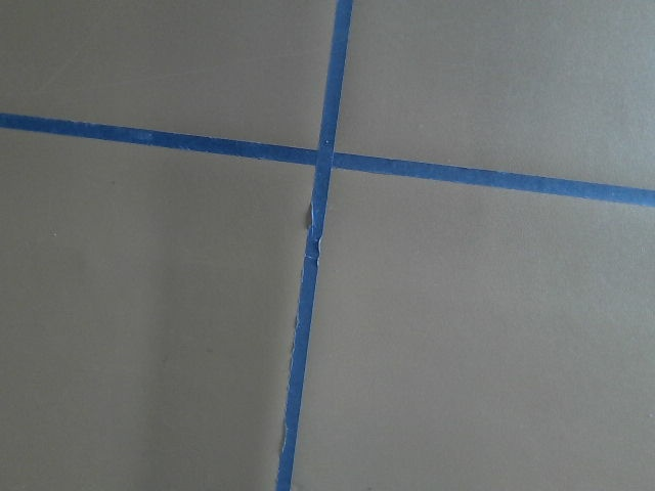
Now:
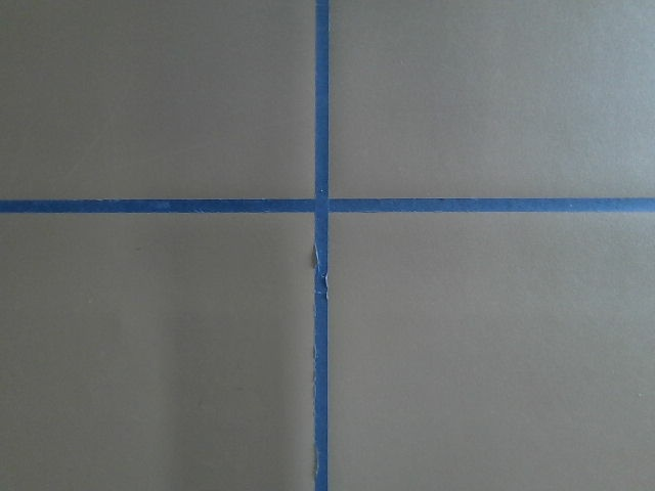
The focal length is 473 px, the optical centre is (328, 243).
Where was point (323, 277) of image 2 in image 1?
[317, 241]
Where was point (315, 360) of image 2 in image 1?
[296, 331]
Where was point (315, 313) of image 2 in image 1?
[303, 279]
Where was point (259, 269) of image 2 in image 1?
[245, 222]
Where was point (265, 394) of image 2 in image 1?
[237, 360]
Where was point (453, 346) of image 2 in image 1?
[452, 335]
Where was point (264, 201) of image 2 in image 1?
[260, 145]
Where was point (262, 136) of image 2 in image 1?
[266, 69]
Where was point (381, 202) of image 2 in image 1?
[393, 163]
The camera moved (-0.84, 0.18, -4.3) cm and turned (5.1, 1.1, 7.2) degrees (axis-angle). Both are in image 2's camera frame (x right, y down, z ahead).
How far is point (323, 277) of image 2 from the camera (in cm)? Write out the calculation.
Same point in image 1: (317, 241)
Lens distortion: small
Corrected for the turn = (317, 241) rotated by (-5.1, -1.1, -7.2) degrees = (310, 285)
Shift in x = 310 - 323 = -13 px
Pixels from centre = 310 - 328 = -18 px
Depth = (focal length · move right - pixels from centre · move ahead) / shift = (473 · (-0.84) - (-18) · (-4.3)) / (-13) = (-397.32 - 77.4) / (-13) = -474.72 / (-13) = 36.5 cm
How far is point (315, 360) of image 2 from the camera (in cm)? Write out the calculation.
Same point in image 1: (296, 331)
Lens distortion: small
Corrected for the turn = (296, 331) rotated by (-5.1, -1.1, -7.2) degrees = (300, 379)
Shift in y = 379 - 360 = 19 px
Pixels from centre = 379 - 243 = 136 px
Depth = (focal length · move down - pixels from centre · move ahead) / shift = (473 · 0.18 - 136 · (-4.3)) / 19 = (85.14 - (-584.8)) / 19 = 669.94 / 19 = 35.3 cm
